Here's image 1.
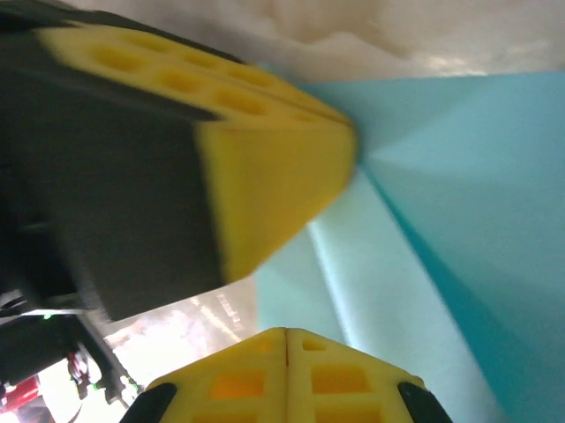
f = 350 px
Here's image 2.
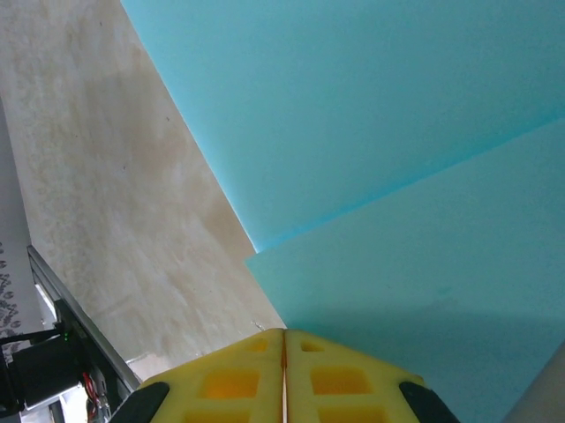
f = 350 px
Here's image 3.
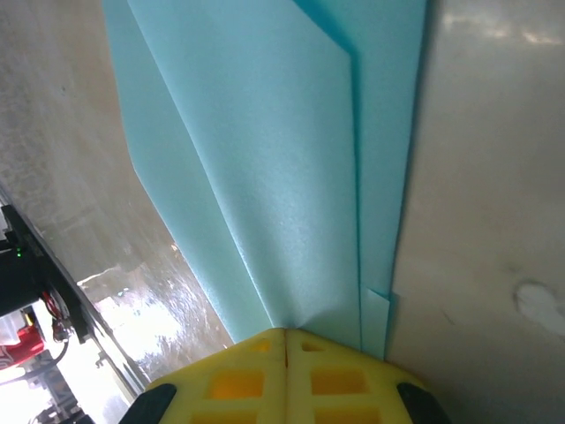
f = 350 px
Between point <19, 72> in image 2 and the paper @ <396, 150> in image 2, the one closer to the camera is the paper @ <396, 150> in image 2.
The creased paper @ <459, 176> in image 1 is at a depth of 7.4 cm.
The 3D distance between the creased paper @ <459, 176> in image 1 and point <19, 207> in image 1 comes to 9.1 cm.
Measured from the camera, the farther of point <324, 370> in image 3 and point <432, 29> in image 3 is point <324, 370> in image 3.
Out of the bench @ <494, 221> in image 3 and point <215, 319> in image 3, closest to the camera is the bench @ <494, 221> in image 3.
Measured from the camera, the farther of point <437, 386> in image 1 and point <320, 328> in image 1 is point <320, 328> in image 1.
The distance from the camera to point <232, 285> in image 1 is 14.6 cm.
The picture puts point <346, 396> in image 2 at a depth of 6.0 cm.
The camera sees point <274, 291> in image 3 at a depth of 8.8 cm.
